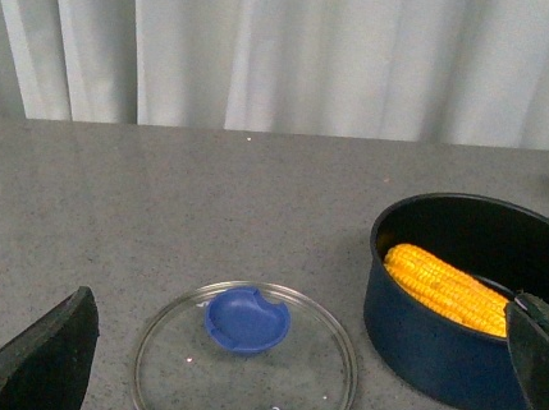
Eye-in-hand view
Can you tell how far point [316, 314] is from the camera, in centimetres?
It's about 43.3 cm away.
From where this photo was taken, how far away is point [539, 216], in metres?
The camera is 0.425 m from point [539, 216].
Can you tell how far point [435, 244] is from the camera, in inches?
Maybe 18.7 in.
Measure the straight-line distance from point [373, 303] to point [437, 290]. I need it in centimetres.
Around 4.8 cm.
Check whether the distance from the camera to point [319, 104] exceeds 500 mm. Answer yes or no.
Yes
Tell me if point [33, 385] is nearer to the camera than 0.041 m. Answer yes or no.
No
